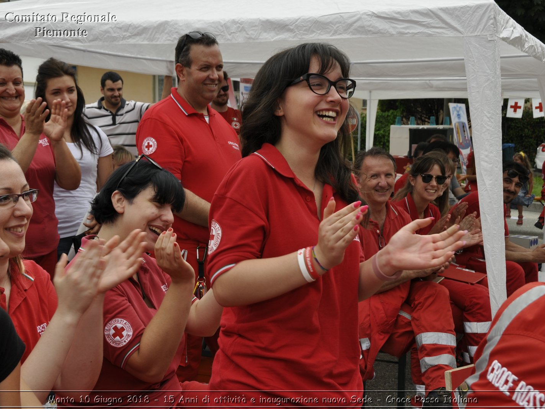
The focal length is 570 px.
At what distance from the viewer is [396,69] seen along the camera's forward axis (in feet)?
25.0

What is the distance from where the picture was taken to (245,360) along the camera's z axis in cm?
170

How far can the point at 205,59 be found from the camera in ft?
12.0

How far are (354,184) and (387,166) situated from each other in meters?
2.27

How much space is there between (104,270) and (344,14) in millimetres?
2983

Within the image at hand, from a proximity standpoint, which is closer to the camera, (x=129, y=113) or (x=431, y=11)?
(x=431, y=11)

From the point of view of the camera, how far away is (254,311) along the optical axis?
67.3 inches

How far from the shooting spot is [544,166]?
23.7 feet

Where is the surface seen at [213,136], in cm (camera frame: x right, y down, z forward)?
(-37, -43, 356)

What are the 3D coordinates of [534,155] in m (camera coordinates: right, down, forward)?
(10.19, -1.91, 22.21)

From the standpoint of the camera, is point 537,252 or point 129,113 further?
point 129,113

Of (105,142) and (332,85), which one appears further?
(105,142)

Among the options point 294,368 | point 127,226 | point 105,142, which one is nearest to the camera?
point 294,368

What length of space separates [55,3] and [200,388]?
4.42 m

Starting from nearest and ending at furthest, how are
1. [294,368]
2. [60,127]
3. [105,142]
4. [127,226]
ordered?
1. [294,368]
2. [127,226]
3. [60,127]
4. [105,142]

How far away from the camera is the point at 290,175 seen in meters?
1.76

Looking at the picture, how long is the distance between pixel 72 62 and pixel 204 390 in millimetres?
5300

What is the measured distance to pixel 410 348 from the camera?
377 cm

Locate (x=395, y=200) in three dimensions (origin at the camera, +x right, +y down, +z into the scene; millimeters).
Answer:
(1049, -33, 4873)

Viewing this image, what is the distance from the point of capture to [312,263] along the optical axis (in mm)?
1577

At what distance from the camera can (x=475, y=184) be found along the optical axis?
6.65 metres

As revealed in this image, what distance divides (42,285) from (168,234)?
22.8 inches

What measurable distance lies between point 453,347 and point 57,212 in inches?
113
